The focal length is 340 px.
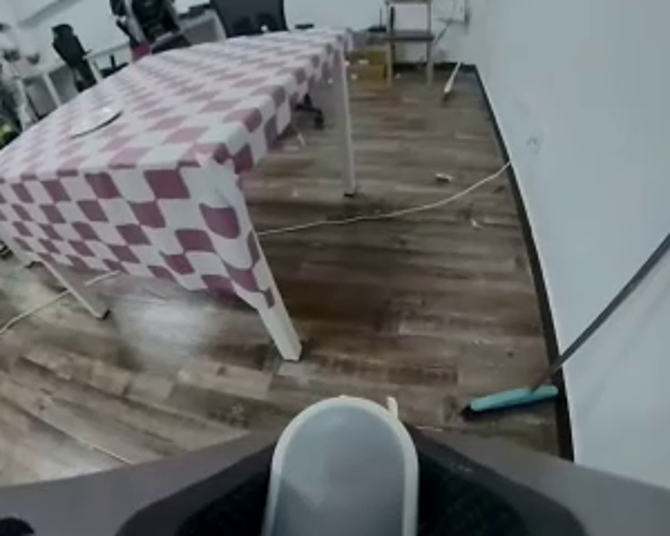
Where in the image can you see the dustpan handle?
(336, 534)

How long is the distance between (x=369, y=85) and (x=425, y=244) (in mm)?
1910

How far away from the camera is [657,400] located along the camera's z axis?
0.420m

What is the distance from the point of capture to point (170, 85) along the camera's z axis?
850 mm

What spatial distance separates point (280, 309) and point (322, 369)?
0.920ft

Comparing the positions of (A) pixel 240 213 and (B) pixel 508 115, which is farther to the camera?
(B) pixel 508 115

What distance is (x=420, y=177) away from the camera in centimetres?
164.1

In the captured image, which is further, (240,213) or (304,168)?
(304,168)

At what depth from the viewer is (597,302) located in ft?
2.253

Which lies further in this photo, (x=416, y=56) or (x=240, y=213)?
(x=416, y=56)

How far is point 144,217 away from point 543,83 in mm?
1390

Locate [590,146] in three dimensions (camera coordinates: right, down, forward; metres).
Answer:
(0.690, -0.334, 0.741)

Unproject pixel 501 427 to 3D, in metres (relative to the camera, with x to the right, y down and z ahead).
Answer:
(0.464, 0.454, 0.833)

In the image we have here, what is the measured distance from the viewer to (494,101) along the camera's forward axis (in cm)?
187.2

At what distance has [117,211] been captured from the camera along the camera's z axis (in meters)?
0.649

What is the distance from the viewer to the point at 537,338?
3.243ft

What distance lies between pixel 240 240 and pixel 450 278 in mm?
855

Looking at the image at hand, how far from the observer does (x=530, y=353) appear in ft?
3.143
